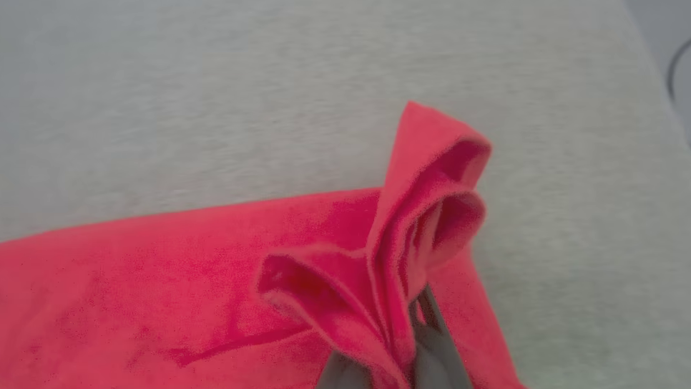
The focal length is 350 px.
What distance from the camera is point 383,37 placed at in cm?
23.3

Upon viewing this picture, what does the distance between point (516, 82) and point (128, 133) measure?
0.241m

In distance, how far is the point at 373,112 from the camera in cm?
21.1

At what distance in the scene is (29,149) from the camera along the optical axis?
24.3 centimetres

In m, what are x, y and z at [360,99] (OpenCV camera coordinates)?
(0.009, -0.057, 0.216)

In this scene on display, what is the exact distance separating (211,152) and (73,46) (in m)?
0.153

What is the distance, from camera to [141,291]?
18.9cm

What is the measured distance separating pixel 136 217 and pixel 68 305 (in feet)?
0.183

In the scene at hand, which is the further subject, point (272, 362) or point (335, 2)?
point (335, 2)

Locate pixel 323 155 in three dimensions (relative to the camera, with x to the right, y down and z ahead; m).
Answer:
(-0.012, -0.023, 0.208)

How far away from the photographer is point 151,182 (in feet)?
0.720

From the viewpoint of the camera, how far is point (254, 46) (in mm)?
248

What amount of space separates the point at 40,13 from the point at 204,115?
195mm

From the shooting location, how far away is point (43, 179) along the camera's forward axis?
23.2 cm

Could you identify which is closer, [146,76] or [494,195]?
[494,195]

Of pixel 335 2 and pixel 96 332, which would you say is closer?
pixel 96 332

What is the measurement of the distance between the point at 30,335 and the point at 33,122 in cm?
14.5

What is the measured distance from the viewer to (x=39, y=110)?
25.5 cm

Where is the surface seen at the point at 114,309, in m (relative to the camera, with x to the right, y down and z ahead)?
(-0.119, 0.060, 0.188)

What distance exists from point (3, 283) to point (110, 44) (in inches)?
6.70

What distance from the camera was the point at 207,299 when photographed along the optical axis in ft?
0.590
